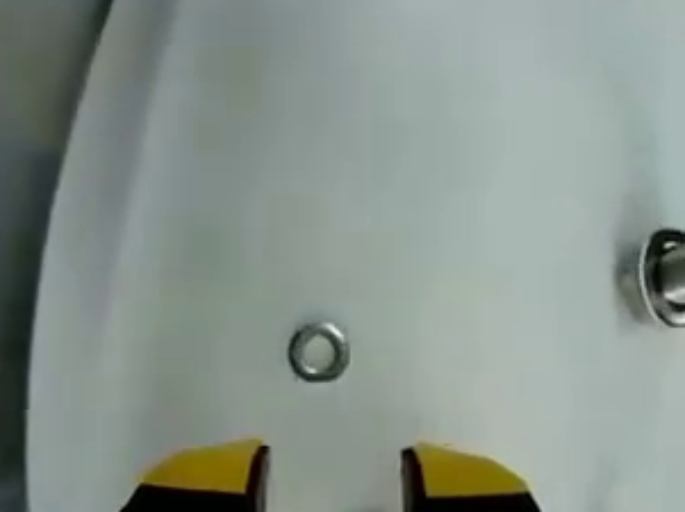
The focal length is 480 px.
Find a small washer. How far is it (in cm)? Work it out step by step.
Location: (310, 335)
Edge pixels: (319, 321), (319, 381)
Size in pixels = 381 − 321 = 60 px
Real size ≈ 1.9 cm
Distance = focal length × real size ÷ size in pixels = 480 × 1.9 ÷ 60 = 15.2 cm
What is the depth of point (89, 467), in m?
0.146
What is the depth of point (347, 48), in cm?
17.9
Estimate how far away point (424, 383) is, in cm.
15.0
